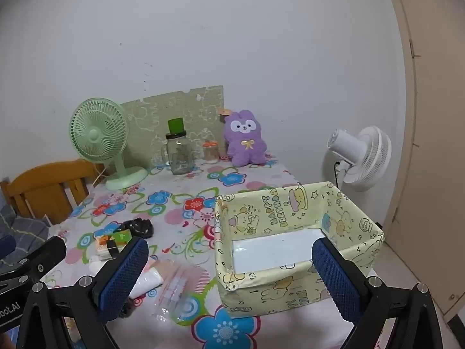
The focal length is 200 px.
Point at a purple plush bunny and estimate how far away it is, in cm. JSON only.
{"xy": [242, 130], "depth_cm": 66.6}
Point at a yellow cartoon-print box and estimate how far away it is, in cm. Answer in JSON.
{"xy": [275, 211], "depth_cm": 31.1}
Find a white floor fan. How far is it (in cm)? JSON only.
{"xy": [366, 152], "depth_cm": 64.0}
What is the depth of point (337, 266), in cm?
7.5
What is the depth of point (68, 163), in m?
0.68
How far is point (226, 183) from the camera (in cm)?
56.4
